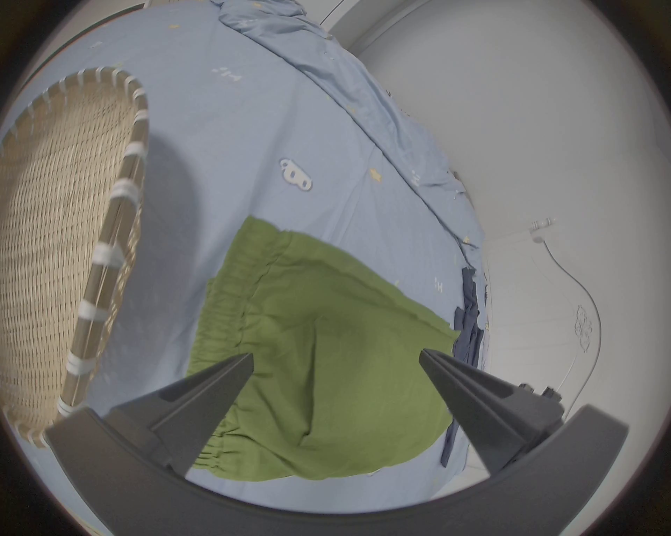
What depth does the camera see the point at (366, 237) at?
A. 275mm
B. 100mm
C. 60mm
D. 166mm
A
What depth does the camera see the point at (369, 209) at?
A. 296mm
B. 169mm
A
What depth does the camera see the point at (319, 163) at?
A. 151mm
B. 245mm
B
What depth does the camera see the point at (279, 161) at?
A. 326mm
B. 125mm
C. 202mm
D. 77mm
C
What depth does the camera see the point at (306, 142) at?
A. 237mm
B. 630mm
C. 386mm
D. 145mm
A
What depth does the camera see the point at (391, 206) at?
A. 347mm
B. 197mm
A
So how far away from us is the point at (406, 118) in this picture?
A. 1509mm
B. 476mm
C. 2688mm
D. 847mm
B
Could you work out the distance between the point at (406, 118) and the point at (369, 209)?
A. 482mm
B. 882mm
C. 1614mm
A
